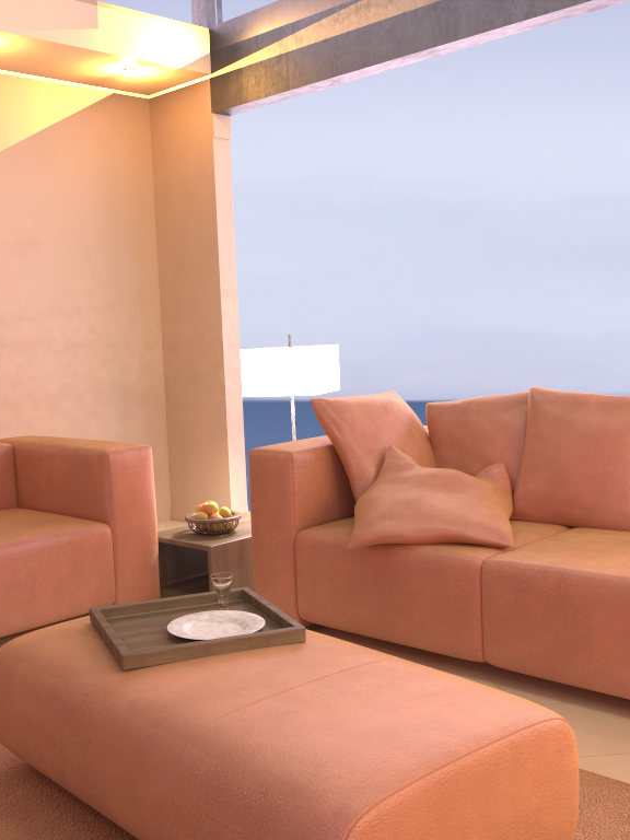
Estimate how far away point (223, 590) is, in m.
2.529
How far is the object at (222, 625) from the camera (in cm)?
236.9
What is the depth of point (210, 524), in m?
3.984
